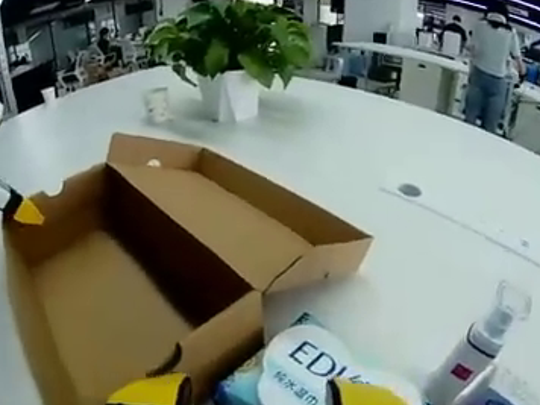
Question: At what distance from the camera does the box at [152, 278] appear (inches)?
Answer: About 12 inches.

Question: At what distance from the camera does pixel [451, 257] appear (inches)?
Answer: About 14 inches.

Question: At what distance from the camera does the bench at [470, 202] appear (inches)?
Answer: About 18 inches.

Question: At what distance from the camera does pixel [275, 237] appear (inches)?
Answer: About 13 inches.

Question: At what distance from the camera does pixel [199, 246] appear (inches)?
Answer: About 10 inches.

